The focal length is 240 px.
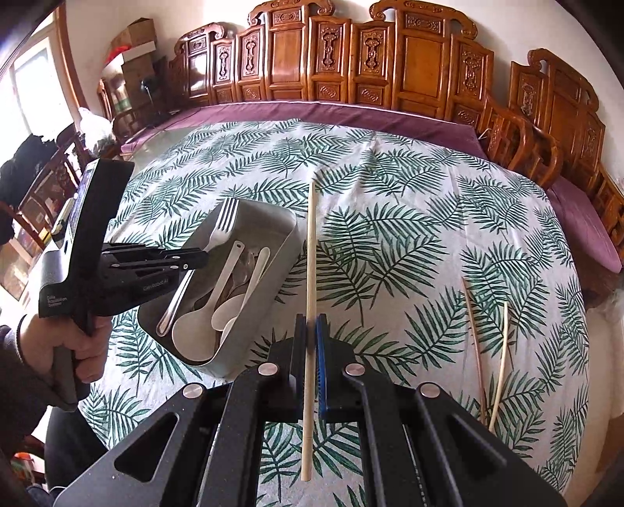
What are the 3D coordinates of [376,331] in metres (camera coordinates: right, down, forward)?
(0.071, 0.073, 0.244)

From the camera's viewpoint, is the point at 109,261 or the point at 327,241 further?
the point at 327,241

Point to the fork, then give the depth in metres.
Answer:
(222, 224), 0.286 metres

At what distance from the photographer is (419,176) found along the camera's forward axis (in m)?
0.403

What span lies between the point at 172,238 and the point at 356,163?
1.191ft

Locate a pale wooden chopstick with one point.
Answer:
[311,250]

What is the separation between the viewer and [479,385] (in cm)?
18.9

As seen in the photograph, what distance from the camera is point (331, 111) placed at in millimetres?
913

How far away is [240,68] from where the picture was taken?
3.446 feet

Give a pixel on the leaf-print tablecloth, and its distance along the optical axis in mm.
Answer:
(390, 218), 340 mm

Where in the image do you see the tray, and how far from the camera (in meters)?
(285, 242), 0.256 meters

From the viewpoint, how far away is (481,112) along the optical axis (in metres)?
0.742

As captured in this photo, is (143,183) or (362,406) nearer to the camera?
(362,406)

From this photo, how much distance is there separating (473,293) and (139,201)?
0.663m

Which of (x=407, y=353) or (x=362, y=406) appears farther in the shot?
(x=407, y=353)

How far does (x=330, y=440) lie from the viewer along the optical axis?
0.594 feet

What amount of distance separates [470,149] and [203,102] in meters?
1.629

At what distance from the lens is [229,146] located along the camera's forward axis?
535 millimetres

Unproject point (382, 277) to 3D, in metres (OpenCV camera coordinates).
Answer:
(0.087, 0.017, 0.282)

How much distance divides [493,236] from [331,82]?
43.71 inches

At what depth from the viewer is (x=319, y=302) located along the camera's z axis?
270mm
